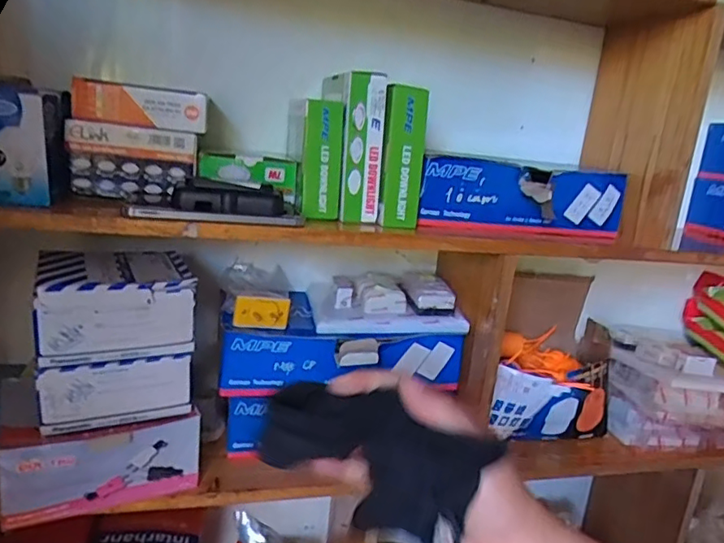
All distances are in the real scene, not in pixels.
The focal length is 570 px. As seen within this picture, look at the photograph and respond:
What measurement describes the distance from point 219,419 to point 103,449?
0.171m

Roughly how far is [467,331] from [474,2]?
1.422ft

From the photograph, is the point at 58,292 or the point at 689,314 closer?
the point at 58,292

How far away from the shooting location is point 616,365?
88.2 cm

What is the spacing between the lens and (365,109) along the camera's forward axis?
612 mm

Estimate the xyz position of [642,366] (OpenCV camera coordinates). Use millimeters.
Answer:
(420, 142, 838)

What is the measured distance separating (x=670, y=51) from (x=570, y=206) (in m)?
0.227

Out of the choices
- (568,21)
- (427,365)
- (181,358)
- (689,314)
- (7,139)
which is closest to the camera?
(7,139)

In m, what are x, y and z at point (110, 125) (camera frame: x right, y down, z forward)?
(-0.252, -0.146, 0.581)

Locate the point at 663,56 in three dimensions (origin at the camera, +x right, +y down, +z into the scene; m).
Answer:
(0.379, -0.270, 0.703)

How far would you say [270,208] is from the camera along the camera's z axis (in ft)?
1.865

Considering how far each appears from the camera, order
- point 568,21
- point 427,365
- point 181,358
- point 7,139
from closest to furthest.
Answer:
1. point 7,139
2. point 181,358
3. point 427,365
4. point 568,21

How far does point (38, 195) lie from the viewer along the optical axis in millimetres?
543

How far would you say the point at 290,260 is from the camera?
2.586ft

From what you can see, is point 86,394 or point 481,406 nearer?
point 86,394

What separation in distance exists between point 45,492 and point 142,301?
201mm

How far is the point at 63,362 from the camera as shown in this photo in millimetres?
544

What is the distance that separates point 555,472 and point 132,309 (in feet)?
1.843

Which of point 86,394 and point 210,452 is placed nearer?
point 86,394

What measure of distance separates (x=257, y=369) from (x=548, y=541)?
401 mm

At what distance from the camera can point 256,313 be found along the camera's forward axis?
649 millimetres

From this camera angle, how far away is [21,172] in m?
0.533

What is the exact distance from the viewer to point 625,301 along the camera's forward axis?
3.687 feet
